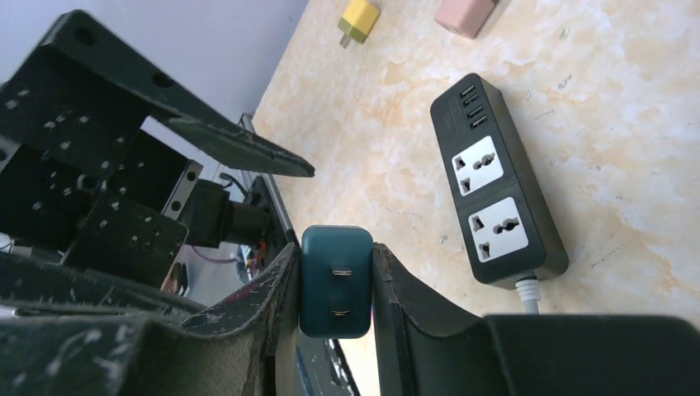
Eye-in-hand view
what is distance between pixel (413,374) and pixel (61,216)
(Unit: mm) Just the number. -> 183
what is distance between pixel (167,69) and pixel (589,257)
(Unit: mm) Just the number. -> 696
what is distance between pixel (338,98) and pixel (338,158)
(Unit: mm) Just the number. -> 89
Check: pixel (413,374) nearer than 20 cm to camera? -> yes
